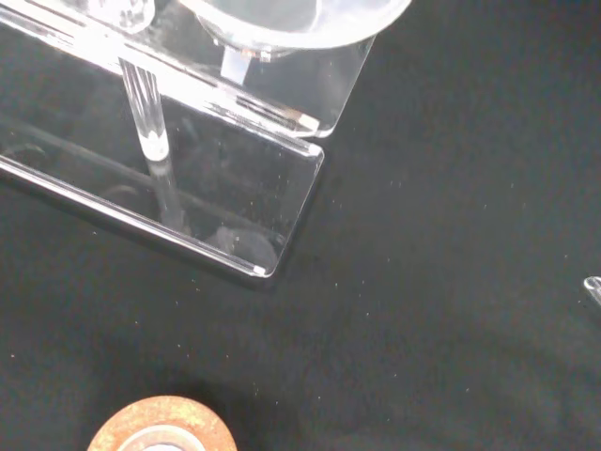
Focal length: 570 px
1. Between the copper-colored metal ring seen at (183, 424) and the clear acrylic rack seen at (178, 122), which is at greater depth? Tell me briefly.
The clear acrylic rack, I'd say.
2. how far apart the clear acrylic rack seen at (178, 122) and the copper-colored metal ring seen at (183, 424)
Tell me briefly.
They're about 190 mm apart.
